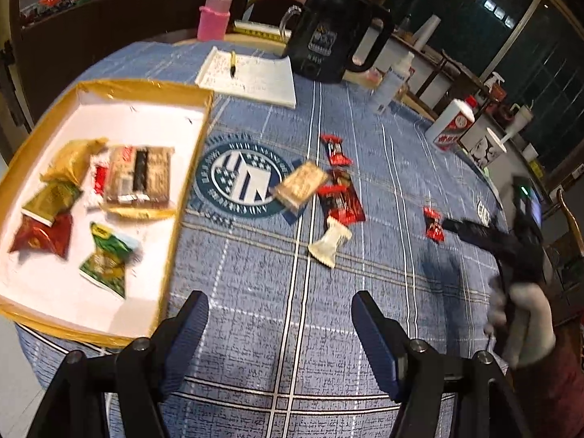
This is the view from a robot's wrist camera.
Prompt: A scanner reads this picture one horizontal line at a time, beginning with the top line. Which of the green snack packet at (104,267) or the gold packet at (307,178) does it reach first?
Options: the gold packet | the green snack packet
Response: the gold packet

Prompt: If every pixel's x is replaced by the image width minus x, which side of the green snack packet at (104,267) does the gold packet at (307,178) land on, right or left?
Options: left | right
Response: left

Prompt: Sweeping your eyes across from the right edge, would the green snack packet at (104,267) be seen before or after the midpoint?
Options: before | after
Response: after

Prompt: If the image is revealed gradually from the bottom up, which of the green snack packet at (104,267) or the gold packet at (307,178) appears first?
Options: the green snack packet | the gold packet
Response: the green snack packet

